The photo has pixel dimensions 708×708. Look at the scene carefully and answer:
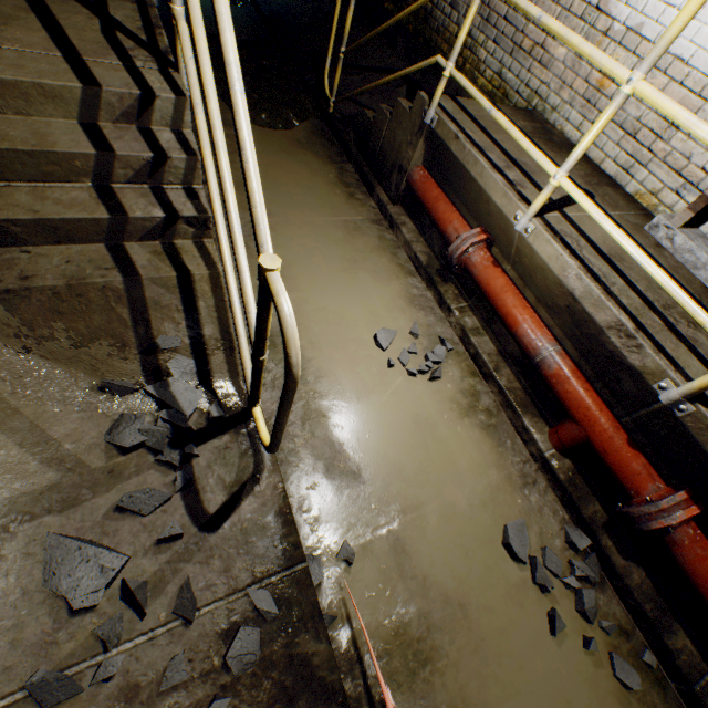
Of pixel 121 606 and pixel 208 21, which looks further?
pixel 208 21

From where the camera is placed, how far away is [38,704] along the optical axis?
1.08 metres

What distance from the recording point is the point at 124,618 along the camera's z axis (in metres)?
1.30

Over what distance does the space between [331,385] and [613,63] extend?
2.17 metres

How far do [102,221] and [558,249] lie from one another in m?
2.44

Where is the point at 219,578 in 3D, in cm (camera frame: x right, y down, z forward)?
(-56, 94, 148)

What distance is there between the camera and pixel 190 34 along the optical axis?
4297 mm

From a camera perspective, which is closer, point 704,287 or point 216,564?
point 216,564

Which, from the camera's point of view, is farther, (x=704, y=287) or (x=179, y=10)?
(x=704, y=287)

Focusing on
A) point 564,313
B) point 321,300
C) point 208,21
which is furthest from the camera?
point 208,21

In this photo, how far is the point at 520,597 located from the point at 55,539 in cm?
218

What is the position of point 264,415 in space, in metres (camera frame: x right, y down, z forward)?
(-0.52, 0.36, 2.07)

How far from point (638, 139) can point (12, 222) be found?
13.4 ft

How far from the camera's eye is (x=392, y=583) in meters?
1.78

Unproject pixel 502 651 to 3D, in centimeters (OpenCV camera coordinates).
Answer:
(74, 147, 175)

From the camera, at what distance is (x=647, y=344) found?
1.78 m

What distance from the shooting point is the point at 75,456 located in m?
1.49

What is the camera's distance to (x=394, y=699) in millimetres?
1539

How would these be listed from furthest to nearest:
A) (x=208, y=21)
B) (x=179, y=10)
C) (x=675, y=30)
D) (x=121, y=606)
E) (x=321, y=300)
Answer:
(x=208, y=21)
(x=321, y=300)
(x=179, y=10)
(x=675, y=30)
(x=121, y=606)

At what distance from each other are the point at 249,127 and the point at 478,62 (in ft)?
13.6

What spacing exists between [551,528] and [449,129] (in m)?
2.82

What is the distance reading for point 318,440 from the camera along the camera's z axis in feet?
6.81

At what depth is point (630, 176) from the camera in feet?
9.37
